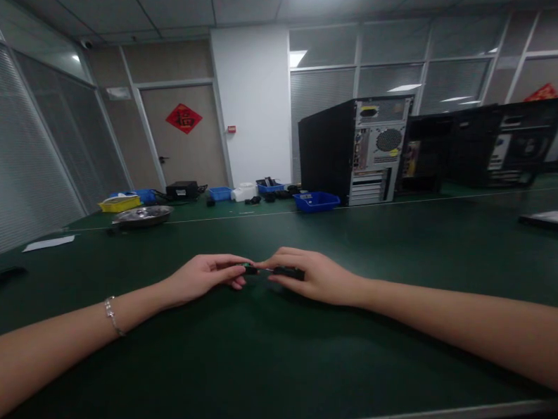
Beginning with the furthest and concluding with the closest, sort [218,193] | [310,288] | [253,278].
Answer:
[218,193] → [253,278] → [310,288]

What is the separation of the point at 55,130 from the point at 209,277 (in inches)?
159.24

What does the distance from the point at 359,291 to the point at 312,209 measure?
50.4 cm

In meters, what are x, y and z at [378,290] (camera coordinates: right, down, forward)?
(0.111, 0.123, 0.267)

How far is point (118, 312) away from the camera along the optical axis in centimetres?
21.7

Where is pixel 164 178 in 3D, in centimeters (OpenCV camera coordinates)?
(-194.9, -70.5, 348.3)

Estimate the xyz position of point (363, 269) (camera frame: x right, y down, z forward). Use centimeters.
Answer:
(29.1, 27.9, 81.9)

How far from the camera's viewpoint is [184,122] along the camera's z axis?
9.868 feet

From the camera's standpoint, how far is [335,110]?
0.76 m

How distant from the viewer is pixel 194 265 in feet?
0.96

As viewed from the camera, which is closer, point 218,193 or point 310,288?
point 310,288

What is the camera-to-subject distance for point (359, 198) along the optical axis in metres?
0.82

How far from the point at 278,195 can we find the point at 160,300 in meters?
0.78

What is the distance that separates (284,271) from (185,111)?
3.49 m

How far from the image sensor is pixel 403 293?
0.847 feet

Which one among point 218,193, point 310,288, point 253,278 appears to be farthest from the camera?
point 218,193

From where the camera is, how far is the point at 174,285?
259mm

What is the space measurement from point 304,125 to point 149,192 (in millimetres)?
892

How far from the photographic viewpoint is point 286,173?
141.44 inches

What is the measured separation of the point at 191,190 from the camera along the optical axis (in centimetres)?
107.8

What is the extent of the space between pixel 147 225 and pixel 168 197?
416 millimetres
